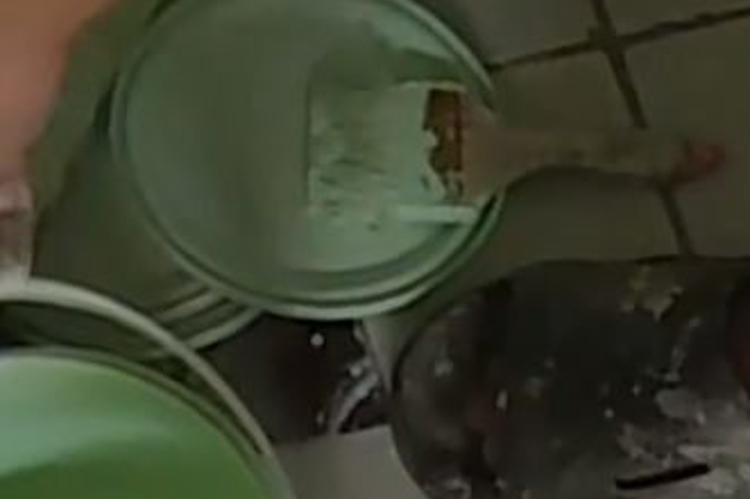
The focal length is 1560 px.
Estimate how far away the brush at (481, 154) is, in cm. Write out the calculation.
Edge pixels: (306, 154), (722, 154)
Actual span parallel to the image plane: about 18.7 cm
Span in the image = 722 - 306 = 416 px
Distance = focal length * actual span / span in the image = 1560 * 18.7 / 416 = 70.1 cm
